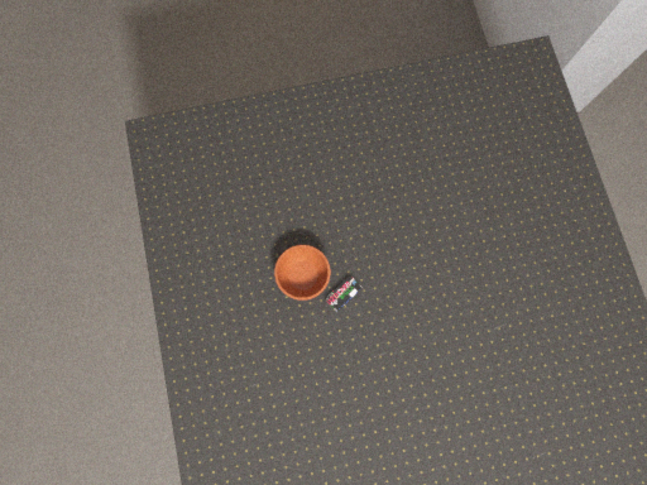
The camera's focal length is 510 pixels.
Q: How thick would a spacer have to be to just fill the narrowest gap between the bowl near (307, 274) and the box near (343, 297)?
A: 2.3 cm.
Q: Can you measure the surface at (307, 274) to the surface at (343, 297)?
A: 8.9 cm.
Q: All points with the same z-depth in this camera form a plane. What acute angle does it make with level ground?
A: 13 deg.
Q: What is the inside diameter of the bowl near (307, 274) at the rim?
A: 10.4 cm.
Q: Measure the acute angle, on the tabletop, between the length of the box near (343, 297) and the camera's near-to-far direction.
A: 44 deg.
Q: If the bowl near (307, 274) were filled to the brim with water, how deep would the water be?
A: 4.4 cm.
